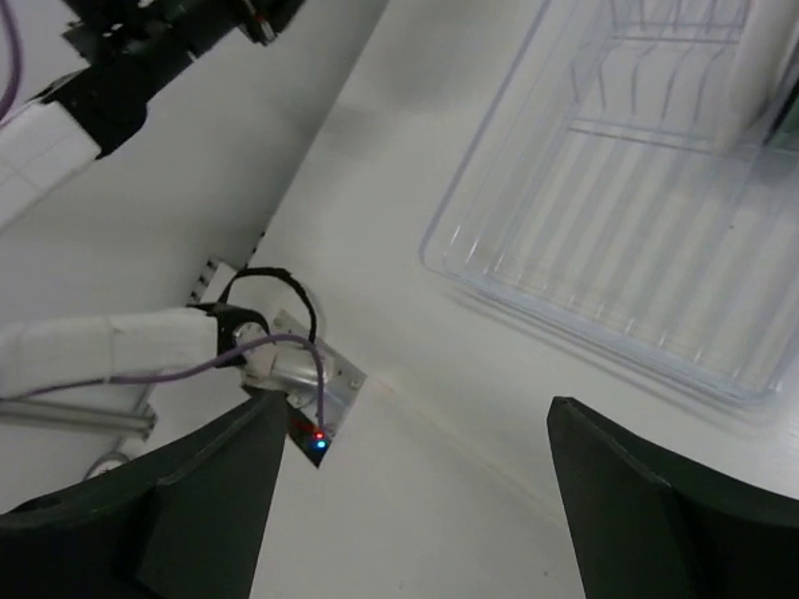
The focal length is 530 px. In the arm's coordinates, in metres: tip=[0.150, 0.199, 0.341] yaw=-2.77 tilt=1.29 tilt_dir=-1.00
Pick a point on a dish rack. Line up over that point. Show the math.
Dish rack: at (594, 215)
Going straight down, the gripper lands at: (675, 485)
Offset right in the picture ≈ -0.029 m
Offset up in the picture ≈ 0.257 m
Picture right, in the arm's axes = (cos(yaw), sin(yaw)) = (cos(-2.77), sin(-2.77)) = (-0.932, -0.363)
Picture up, in the arm's axes = (-sin(yaw), cos(yaw)) = (0.363, -0.932)
Move = offset right × picture right + offset up × picture up = -0.029 × (-0.932, -0.363) + 0.257 × (0.363, -0.932) = (0.120, -0.229) m
Goal = tip + move = (0.150, 0.199) + (0.120, -0.229) = (0.270, -0.030) m
Distance to move = √(0.120² + (-0.229)²) = 0.259 m
Lined up to begin with (within 0.02 m)? 0.259 ≥ 0.02, so no
